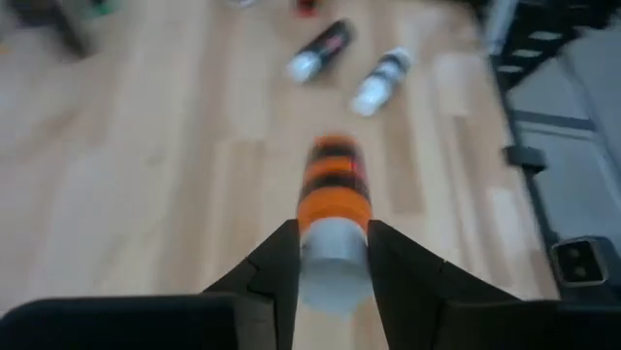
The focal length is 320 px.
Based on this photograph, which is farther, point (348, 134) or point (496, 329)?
point (348, 134)

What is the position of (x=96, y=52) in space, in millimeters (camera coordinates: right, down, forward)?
(-234, -136, 336)

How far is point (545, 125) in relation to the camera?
5.341 feet

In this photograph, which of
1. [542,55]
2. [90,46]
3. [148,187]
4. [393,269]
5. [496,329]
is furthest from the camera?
[542,55]

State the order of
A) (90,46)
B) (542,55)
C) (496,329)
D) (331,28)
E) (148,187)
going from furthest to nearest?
1. (542,55)
2. (331,28)
3. (90,46)
4. (148,187)
5. (496,329)

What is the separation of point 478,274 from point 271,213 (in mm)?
223

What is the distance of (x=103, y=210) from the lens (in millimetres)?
274

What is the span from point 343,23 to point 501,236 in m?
0.32

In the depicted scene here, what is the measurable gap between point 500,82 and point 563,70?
194.5 cm

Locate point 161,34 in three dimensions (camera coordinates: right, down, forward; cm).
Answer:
(-17.6, -16.7, 36.4)

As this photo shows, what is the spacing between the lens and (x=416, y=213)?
0.34 metres

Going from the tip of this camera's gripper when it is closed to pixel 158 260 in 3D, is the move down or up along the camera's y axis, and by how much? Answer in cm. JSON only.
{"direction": "down", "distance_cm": 5.1}

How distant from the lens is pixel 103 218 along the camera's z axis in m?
0.27

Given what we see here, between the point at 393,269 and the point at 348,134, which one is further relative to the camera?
the point at 348,134

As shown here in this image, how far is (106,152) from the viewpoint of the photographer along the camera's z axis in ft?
0.97

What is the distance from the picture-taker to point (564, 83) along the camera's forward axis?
5.977 feet

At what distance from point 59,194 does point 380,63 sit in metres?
0.36

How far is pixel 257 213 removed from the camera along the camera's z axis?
0.30 m

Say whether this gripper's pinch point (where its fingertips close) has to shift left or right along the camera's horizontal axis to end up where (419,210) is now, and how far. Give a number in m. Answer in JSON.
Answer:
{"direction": "right", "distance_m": 0.106}

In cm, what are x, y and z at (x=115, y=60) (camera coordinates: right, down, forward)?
(-21.3, -12.7, 33.7)

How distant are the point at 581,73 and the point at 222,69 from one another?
237.7 cm

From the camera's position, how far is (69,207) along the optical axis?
269 millimetres

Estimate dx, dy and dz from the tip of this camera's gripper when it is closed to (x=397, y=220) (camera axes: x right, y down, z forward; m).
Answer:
(0.079, 0.025, 0.220)

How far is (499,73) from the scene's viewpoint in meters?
0.46

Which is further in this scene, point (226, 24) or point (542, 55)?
point (542, 55)

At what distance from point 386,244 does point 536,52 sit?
689mm

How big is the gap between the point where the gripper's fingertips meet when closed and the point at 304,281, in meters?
0.02
